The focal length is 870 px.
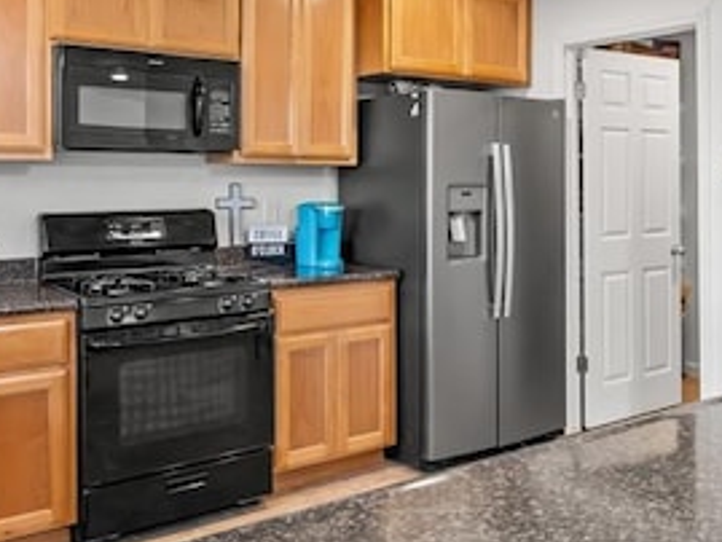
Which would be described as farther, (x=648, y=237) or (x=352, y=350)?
(x=648, y=237)

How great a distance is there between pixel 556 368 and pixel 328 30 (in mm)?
1965

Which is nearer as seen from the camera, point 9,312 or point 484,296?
point 9,312

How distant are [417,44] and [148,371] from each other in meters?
1.89

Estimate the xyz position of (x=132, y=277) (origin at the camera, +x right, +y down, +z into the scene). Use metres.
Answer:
(-0.88, 0.01, 3.54)

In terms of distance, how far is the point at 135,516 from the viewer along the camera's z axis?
330 cm

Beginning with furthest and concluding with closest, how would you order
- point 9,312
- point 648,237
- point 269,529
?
point 648,237
point 9,312
point 269,529

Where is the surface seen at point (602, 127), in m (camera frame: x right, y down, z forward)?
(1.25, -0.75, 4.37)

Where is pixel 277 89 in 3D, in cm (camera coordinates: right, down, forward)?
(-36, -82, 389)

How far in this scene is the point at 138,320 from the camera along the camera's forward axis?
10.6 ft

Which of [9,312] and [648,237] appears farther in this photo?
[648,237]

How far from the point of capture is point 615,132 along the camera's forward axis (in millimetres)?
4433

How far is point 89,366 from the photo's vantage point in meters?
3.16

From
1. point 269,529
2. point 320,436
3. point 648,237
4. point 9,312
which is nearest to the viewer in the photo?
point 269,529

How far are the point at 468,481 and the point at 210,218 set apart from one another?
9.86 ft

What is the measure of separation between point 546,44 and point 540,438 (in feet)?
6.47

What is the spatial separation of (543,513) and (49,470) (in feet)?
8.15

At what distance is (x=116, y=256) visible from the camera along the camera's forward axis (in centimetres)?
379

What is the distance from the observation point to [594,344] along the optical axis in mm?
4469

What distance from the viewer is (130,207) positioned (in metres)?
3.87

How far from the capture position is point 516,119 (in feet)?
13.2

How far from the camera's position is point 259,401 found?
11.7 feet

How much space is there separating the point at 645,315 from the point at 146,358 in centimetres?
270
